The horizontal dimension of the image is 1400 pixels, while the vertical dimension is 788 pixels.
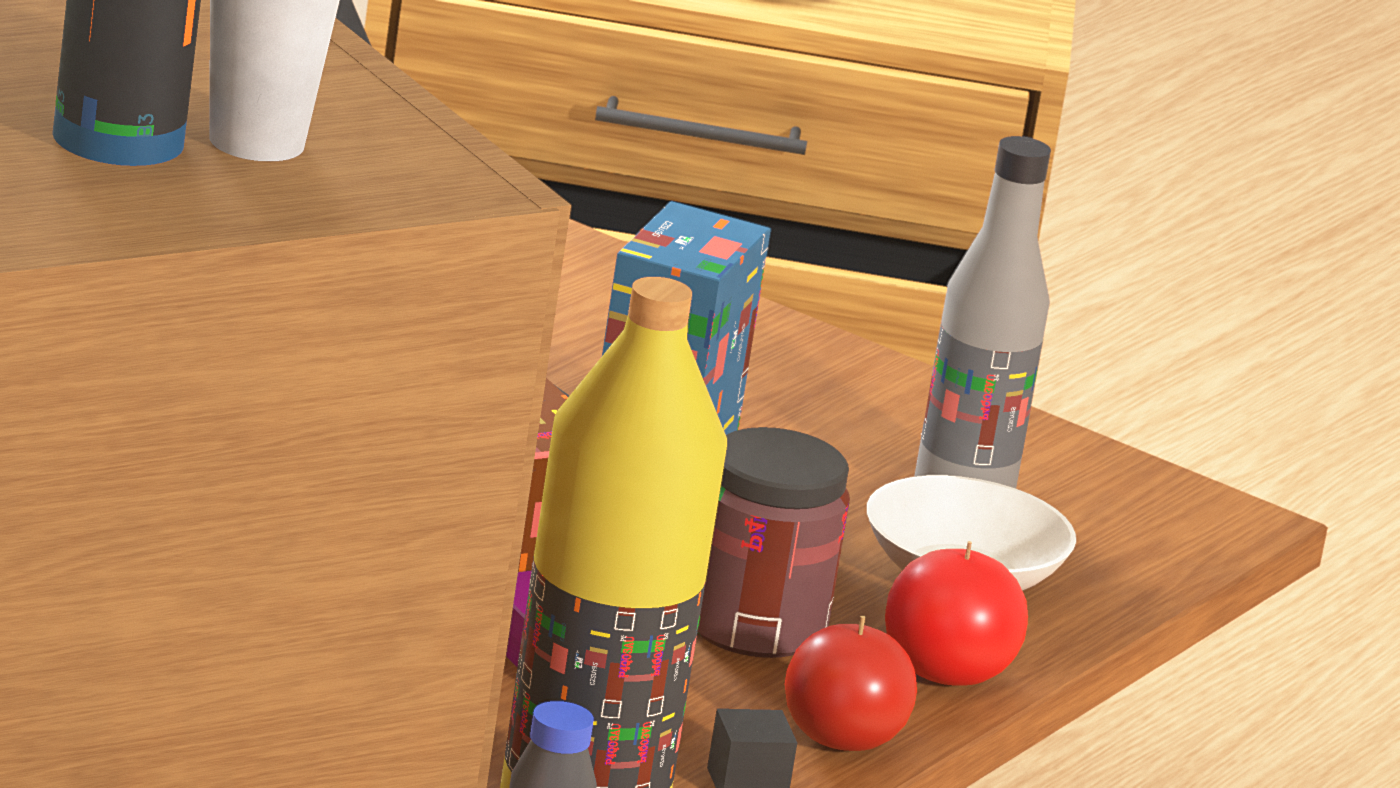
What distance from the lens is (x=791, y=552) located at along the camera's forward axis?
3354 mm

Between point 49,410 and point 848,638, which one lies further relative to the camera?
point 848,638

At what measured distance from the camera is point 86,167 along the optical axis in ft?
9.420

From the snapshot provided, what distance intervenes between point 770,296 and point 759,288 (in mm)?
1015

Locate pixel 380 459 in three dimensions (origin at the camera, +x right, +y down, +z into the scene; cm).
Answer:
(-15.2, 3.1, 291.2)

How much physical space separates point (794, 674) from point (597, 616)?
0.233 m

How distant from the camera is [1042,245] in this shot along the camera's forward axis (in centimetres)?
606.9

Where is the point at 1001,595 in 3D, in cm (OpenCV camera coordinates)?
(16.5, 11.0, 335.6)

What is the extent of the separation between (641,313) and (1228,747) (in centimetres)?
218.1

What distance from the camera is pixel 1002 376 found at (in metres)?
3.532

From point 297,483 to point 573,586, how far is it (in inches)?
9.00

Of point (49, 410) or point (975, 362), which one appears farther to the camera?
point (975, 362)

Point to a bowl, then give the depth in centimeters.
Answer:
[973,516], 355.1 centimeters

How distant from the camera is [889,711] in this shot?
3.270 metres

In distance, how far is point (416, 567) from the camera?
2953 mm

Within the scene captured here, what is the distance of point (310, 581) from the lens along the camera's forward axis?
9.587ft

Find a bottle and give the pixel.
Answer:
[624,547]

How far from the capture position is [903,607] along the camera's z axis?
3.359m

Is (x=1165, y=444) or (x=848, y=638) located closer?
(x=848, y=638)
